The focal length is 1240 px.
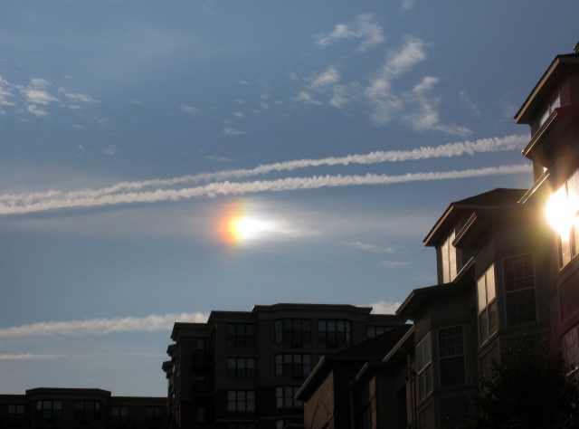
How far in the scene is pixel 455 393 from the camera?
40.3 metres

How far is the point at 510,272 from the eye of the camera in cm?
3509

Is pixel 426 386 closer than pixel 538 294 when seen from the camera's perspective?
No

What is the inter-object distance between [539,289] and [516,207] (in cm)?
245

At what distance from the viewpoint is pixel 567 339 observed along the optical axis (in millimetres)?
31422

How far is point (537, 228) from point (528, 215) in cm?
54

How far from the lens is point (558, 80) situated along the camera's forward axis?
1468 inches

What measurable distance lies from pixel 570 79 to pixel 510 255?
5797mm

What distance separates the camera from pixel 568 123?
104ft

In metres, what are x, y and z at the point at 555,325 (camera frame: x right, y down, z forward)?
(7.03, 2.94, 32.81)

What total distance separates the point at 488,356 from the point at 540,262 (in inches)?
142

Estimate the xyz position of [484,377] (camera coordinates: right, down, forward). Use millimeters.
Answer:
(4746, 3975, 30156)

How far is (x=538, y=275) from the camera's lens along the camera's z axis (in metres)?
34.1

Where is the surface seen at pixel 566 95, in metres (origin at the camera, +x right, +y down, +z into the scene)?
(8.24, -3.54, 36.81)

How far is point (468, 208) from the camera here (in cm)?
4944

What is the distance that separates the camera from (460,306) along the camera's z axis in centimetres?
4088

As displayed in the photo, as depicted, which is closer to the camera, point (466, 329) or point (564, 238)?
point (564, 238)

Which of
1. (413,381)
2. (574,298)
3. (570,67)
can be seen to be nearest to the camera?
(574,298)

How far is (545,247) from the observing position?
34000 millimetres

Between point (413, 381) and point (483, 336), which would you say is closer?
point (483, 336)

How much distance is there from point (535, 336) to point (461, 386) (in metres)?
6.88

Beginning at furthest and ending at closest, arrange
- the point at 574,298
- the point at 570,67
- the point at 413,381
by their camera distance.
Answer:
the point at 413,381, the point at 570,67, the point at 574,298

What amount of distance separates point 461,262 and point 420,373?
25.5ft
